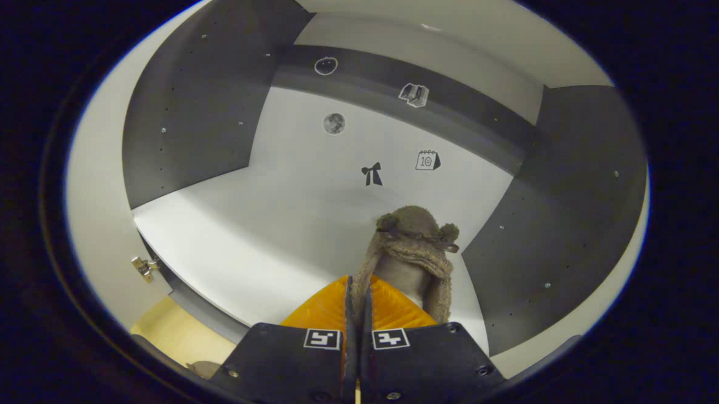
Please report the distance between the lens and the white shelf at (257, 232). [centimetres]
22.3cm from the camera.

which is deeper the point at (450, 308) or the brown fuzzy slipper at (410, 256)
The point at (450, 308) is further away.

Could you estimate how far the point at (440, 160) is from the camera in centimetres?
About 29.1cm.

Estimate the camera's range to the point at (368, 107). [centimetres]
I'd say 28.1cm.

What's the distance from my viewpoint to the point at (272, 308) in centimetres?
Maybe 13.7cm.

